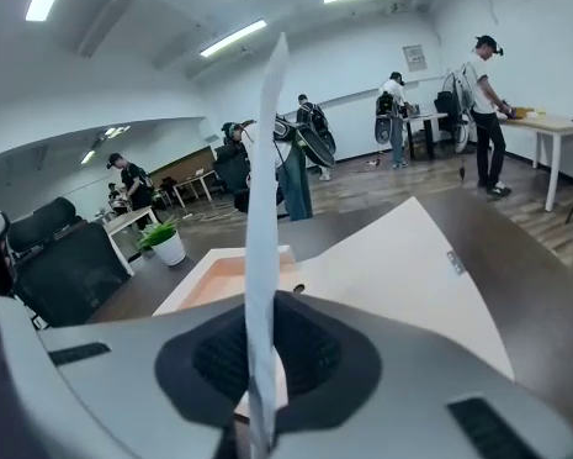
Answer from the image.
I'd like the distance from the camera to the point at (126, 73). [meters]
1.835 meters
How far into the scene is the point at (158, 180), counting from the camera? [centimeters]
537.1 centimeters
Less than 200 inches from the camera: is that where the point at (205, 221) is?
Yes
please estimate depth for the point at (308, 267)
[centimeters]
42.4 centimeters
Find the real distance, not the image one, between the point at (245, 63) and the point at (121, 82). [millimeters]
2651 millimeters
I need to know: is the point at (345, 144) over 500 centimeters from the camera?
No
